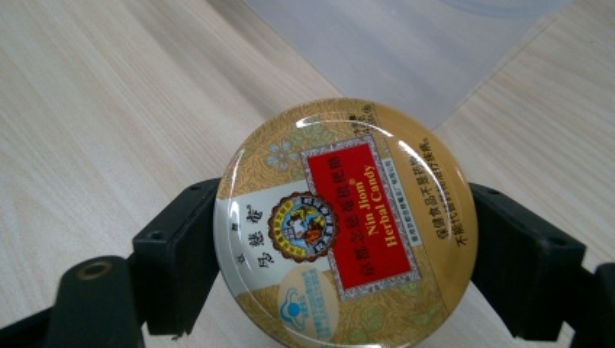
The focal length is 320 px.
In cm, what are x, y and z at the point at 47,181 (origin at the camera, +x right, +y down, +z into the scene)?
(-13.7, 0.4, 16.5)

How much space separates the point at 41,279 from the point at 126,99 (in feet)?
0.334

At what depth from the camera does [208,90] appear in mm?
187

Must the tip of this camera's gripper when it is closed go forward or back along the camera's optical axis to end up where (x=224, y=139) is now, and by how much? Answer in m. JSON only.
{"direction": "forward", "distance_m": 0.064}

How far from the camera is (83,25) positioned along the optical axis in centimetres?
20.0

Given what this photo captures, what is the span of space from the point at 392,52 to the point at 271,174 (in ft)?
0.523

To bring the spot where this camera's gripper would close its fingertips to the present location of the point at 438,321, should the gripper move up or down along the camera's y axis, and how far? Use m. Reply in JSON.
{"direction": "down", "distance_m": 0.025}

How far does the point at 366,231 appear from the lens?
0.071m

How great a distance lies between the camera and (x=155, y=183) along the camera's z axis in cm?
16.7

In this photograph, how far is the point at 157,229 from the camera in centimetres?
6.5

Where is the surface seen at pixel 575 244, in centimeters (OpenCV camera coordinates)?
(5.2, 1.4, 6.0)

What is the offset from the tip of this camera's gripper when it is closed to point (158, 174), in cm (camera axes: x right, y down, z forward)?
(-8.8, -0.6, 5.6)

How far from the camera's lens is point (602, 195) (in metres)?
0.173

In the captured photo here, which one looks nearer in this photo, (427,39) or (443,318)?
(443,318)

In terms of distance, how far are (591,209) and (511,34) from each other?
12.1cm

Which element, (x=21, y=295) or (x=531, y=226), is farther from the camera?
(x=21, y=295)

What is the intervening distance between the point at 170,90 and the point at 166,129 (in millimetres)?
26

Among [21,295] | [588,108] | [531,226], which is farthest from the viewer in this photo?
[588,108]

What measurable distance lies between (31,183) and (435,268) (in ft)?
0.651

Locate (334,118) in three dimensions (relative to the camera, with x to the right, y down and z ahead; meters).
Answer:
(0.007, -0.014, 0.079)

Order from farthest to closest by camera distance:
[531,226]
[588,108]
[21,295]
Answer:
[588,108]
[21,295]
[531,226]

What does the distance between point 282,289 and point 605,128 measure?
226 mm

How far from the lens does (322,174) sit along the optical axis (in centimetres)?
7.5

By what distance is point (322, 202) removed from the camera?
0.241ft

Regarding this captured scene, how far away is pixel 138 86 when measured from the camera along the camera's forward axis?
7.32 inches

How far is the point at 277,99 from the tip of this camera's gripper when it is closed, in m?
0.093

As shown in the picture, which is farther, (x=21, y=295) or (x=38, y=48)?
(x=38, y=48)
